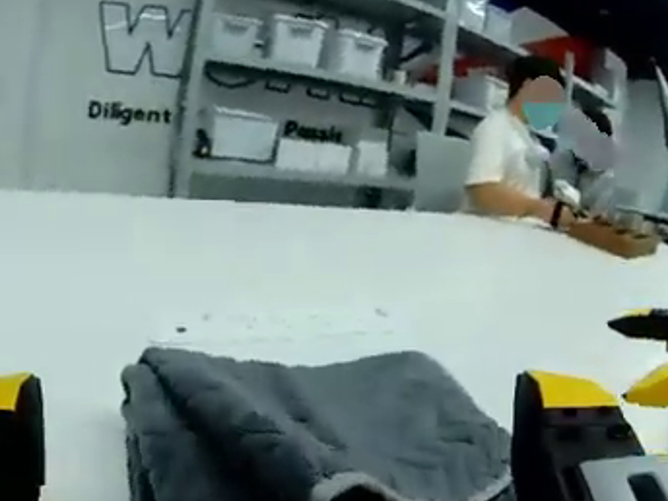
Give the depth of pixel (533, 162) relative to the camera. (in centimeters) 142.7 cm
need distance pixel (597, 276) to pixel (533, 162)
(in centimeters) 78.2 cm
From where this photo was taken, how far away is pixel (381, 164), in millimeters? 2665 mm
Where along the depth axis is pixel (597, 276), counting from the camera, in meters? 0.774 m
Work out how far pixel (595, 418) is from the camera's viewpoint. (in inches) 3.1 in
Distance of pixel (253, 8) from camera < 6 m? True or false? True
